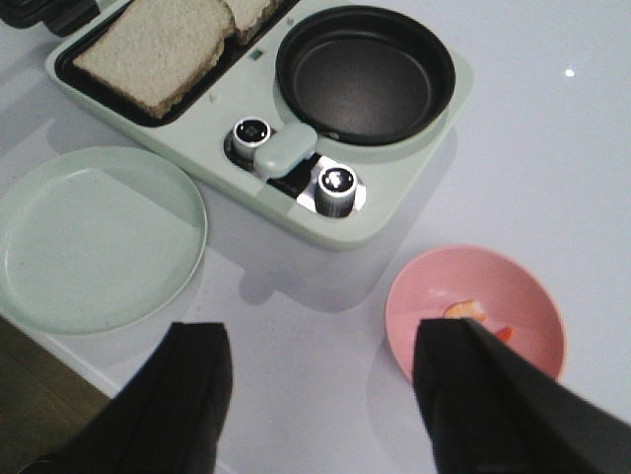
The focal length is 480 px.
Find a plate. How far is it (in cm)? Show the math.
Location: (104, 226)
Edges: (104, 147), (104, 330)
Apparent span = 330 - 147 = 183 px
Physical span ~ 17.0 cm
Depth = focal length * physical span / apparent span = 480 * 17.0 / 183 = 44.6 cm
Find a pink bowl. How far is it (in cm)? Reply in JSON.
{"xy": [444, 276], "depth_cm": 40.2}
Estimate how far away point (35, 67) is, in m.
0.53
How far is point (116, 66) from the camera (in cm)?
44.0
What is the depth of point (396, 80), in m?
0.47
